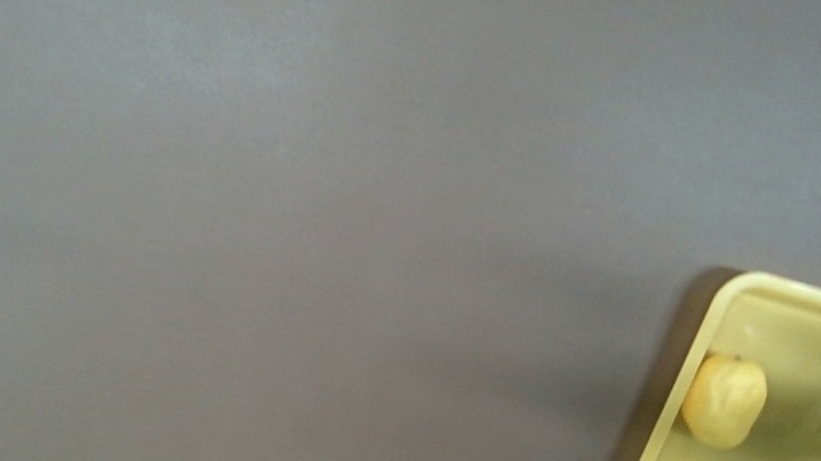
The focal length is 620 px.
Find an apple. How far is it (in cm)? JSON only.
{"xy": [725, 397], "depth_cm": 53.4}
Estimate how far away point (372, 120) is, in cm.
53.8
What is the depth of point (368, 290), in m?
0.576
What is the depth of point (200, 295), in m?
0.592
